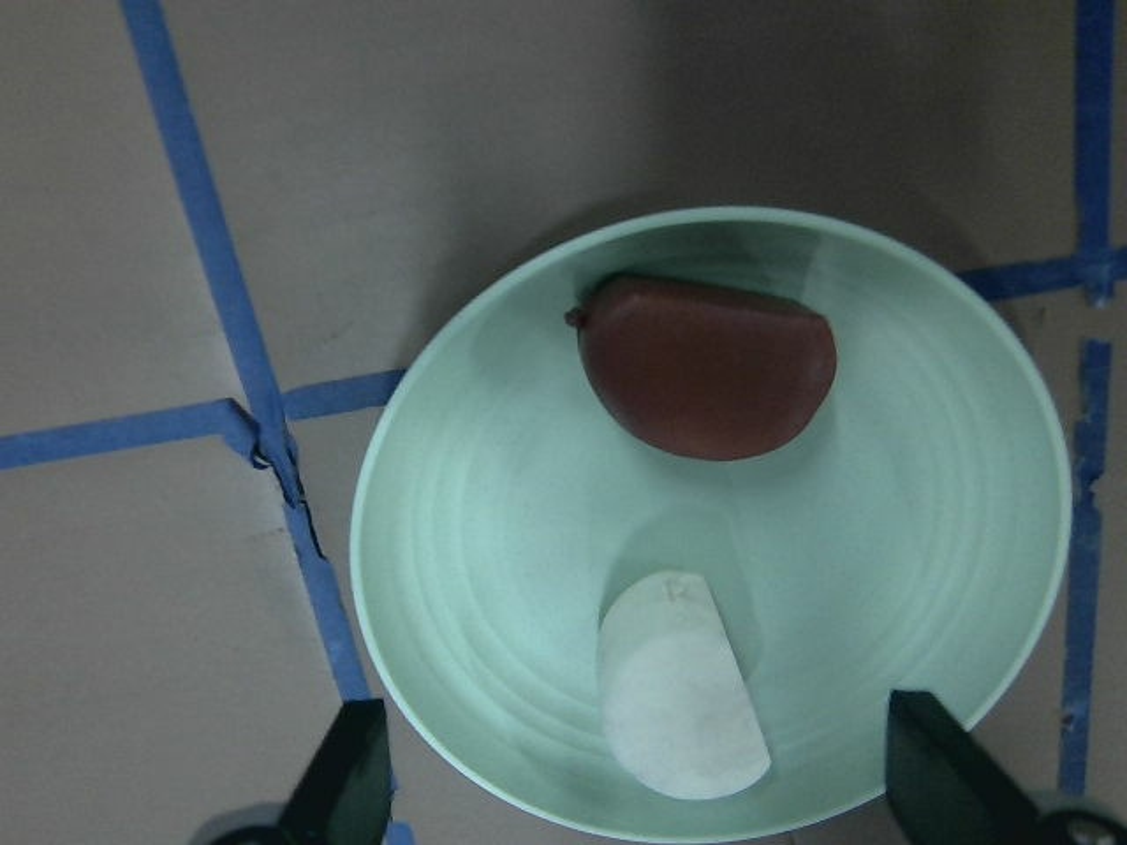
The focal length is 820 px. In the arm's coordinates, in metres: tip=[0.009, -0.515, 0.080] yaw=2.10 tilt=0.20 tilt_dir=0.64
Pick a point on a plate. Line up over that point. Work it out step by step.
Plate: at (877, 555)
Where the gripper would land: (603, 524)
Gap right in the image ≈ 0.084 m
Gap up in the image ≈ -0.013 m
Image right, in the arm's axes = (cos(yaw), sin(yaw)) = (cos(2.10), sin(2.10)) = (-0.505, 0.863)
Image up, in the arm's axes = (-sin(yaw), cos(yaw)) = (-0.863, -0.505)
Move = gap right * image right + gap up * image up = 0.084 * (-0.505, 0.863) + (-0.013) * (-0.863, -0.505) = (-0.031, 0.079) m
New position = tip + move = (0.009, -0.515) + (-0.031, 0.079) = (-0.022, -0.436) m
Length of the move = sqrt((-0.031)^2 + 0.079^2) = 0.085 m
Lined up already (within 0.02 m)? 0.085 >= 0.02, so no
